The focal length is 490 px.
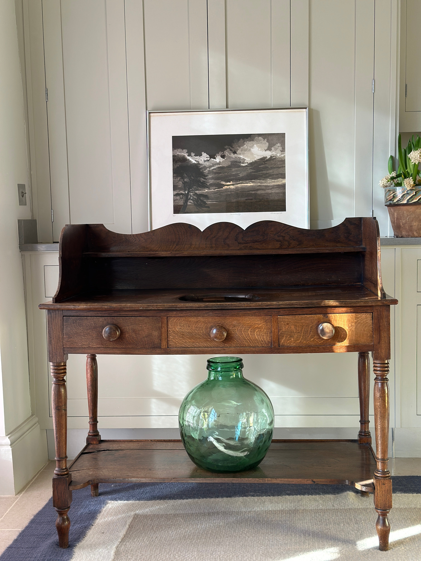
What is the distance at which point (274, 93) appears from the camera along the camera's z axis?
8.29 ft

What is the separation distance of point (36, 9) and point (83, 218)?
1.11 m

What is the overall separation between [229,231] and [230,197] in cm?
44

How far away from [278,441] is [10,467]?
1.24 meters

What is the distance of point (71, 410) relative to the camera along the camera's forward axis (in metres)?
2.56

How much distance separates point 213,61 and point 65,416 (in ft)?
6.13

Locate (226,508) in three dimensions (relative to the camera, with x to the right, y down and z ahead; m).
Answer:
(0.07, 0.96, 2.06)

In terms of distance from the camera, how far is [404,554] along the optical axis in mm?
1729

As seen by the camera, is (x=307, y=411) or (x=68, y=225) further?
(x=307, y=411)

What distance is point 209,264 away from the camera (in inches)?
88.0

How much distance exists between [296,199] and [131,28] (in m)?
1.23

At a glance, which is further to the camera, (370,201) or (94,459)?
(370,201)

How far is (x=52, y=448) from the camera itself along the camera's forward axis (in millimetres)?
2602

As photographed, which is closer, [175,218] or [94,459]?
[94,459]

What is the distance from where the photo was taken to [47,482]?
7.72 ft

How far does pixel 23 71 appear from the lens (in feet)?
8.36

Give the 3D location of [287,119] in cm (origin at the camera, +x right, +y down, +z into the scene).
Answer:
(39, -83, 251)

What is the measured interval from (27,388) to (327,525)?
5.16ft

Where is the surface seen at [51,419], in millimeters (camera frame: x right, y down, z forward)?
(-835, 728, 2562)

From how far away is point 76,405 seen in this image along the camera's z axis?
2559 mm

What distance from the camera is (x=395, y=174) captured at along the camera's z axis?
239 cm
